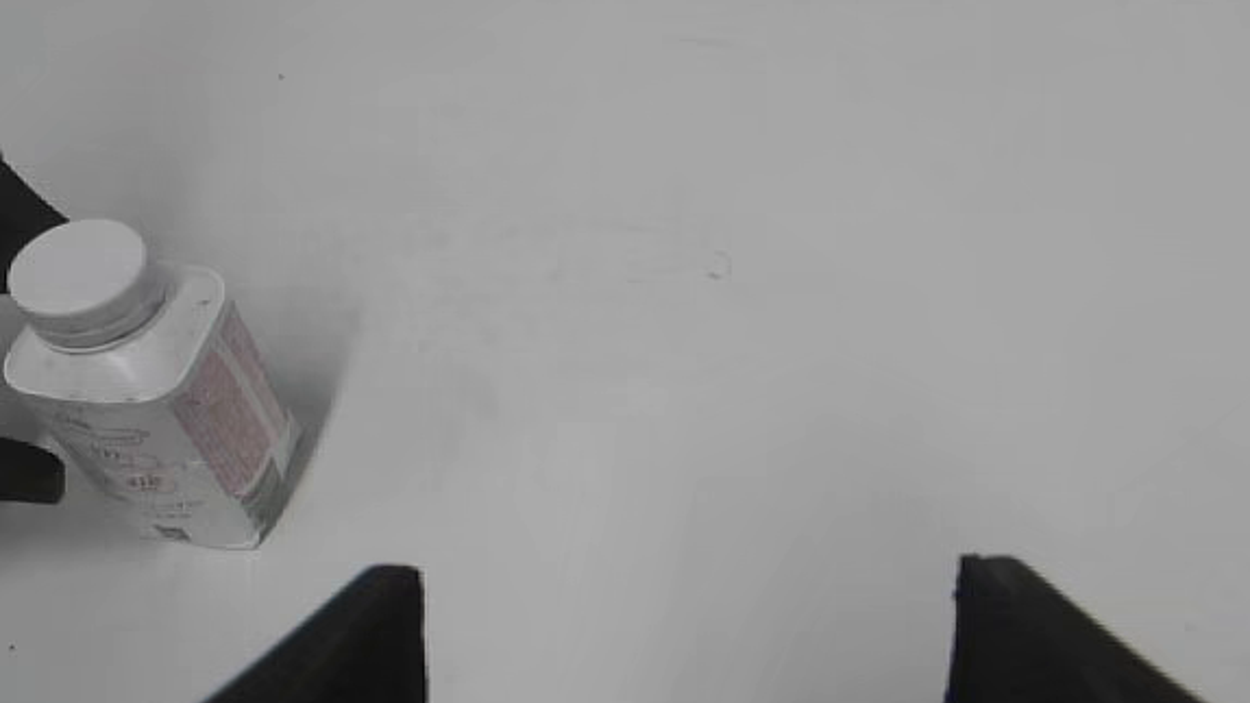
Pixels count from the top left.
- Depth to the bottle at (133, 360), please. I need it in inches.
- Looks like 12.8 in.
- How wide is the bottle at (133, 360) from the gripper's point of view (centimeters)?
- Just about 6.9 cm.
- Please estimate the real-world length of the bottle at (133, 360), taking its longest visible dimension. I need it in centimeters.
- 12.5 cm, roughly.
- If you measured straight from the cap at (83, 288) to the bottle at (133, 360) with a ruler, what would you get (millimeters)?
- roughly 26 mm
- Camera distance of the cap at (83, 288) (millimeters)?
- 311 mm.
